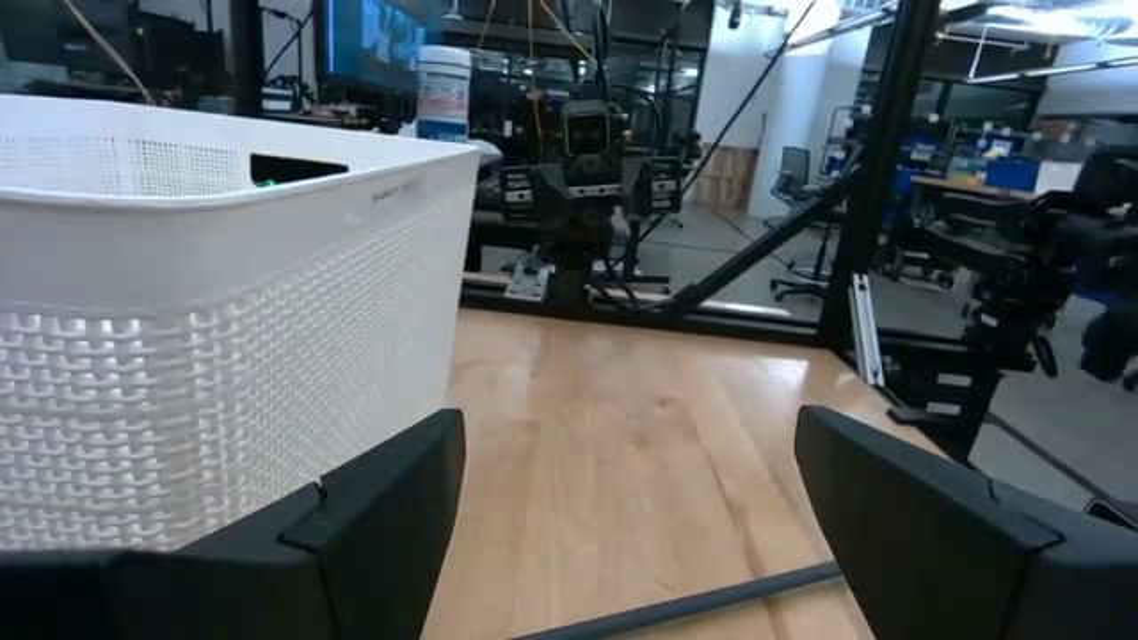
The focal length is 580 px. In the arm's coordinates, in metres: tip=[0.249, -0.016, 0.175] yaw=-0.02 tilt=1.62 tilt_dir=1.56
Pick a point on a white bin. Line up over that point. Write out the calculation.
White bin: at (232, 310)
Going straight down, the gripper lands: below the image
Error right in the image: about -0.095 m
Error up in the image: about 0.033 m
Image right, in the arm's axes = (cos(yaw), sin(yaw)) = (cos(-0.02), sin(-0.02)) = (1.000, -0.020)
Image up, in the arm's axes = (-sin(yaw), cos(yaw)) = (0.020, 1.000)
Move = error right * image right + error up * image up = -0.095 * (1.000, -0.020) + 0.033 * (0.020, 1.000) = (-0.094, 0.035) m
New position = tip + move = (0.249, -0.016) + (-0.094, 0.035) = (0.155, 0.019) m
Length of the move = sqrt((-0.094)^2 + 0.035^2) = 0.100 m
Lined up already (within 0.02 m)? 0.100 >= 0.02, so no
